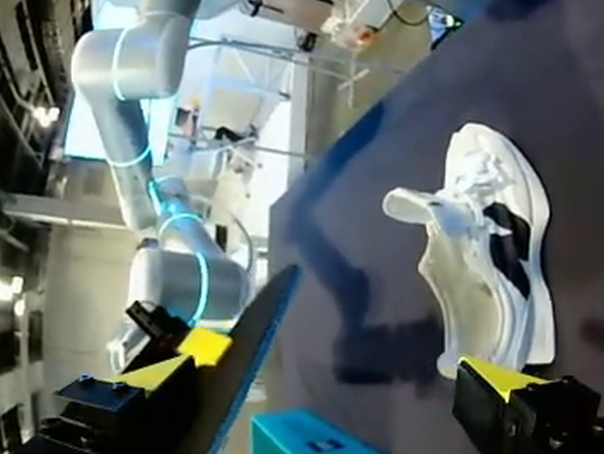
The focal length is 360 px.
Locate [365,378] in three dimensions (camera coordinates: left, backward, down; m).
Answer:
(-0.110, -0.595, 0.269)

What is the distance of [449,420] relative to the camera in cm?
39.8

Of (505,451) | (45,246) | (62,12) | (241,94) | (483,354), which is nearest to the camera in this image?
(505,451)

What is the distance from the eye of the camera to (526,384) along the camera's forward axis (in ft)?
0.242

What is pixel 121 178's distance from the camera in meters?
0.635

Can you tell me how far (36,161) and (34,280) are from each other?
93.63 inches

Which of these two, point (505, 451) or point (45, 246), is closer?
point (505, 451)

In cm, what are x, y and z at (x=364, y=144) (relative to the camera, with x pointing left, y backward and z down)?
(-12.3, -70.3, -16.6)

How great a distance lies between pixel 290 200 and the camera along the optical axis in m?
1.084

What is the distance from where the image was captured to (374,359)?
57.9cm

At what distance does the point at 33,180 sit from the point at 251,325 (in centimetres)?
724.1

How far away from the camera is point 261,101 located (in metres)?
3.819

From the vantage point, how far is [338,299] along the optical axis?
0.725 m

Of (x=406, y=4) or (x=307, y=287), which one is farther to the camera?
(x=406, y=4)

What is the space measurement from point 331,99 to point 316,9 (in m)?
0.781

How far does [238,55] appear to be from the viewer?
128.76 inches

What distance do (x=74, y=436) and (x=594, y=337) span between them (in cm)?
37.6

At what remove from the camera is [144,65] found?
46.5 cm

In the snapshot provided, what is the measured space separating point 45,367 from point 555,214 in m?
8.383

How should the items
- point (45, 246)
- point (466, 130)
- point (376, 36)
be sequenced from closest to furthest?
point (466, 130)
point (376, 36)
point (45, 246)

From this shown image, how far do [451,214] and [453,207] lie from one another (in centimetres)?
1.7

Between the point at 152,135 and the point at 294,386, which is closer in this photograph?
the point at 294,386

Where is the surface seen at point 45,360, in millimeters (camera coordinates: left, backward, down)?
(5406, -5745, 2751)
